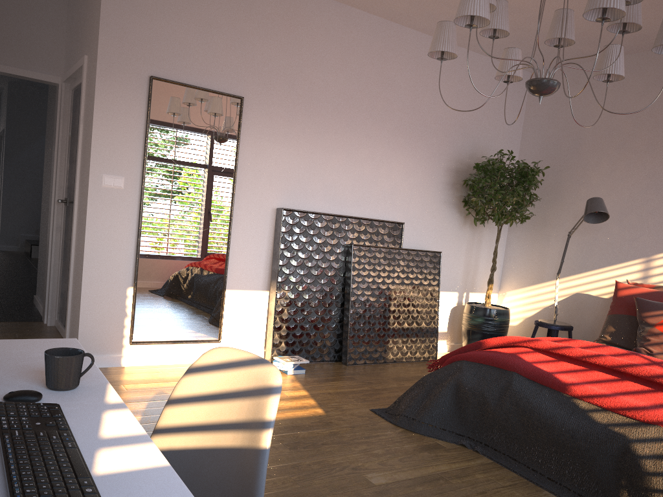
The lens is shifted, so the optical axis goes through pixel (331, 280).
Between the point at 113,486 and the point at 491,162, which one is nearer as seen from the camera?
the point at 113,486

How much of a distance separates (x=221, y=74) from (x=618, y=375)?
3.24 m

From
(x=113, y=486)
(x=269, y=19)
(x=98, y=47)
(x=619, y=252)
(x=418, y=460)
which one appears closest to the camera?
(x=113, y=486)

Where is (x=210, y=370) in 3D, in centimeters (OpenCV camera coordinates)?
(-28, 21, 133)

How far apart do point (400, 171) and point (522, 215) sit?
119cm

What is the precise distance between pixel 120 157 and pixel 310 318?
1.89m

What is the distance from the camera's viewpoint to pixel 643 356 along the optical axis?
3.19m

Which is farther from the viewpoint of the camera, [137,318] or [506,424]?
[137,318]

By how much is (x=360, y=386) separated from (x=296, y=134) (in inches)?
79.7

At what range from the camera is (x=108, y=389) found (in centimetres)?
130

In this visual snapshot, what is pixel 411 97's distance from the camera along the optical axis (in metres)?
5.09

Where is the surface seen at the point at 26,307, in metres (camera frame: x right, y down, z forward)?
(-2.99, 0.27, 5.63)

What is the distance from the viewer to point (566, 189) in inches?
216

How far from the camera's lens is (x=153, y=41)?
385 cm

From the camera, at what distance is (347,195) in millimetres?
4879

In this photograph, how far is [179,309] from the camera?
13.8 ft

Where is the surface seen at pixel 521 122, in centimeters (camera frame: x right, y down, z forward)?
(196, -162, 591)

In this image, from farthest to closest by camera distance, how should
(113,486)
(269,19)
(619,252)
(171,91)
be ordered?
(619,252) → (269,19) → (171,91) → (113,486)

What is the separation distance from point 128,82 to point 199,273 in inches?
54.6

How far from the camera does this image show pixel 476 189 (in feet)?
17.2

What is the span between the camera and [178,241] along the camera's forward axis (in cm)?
413

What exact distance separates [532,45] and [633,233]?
1.87m

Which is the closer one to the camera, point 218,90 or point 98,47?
point 98,47
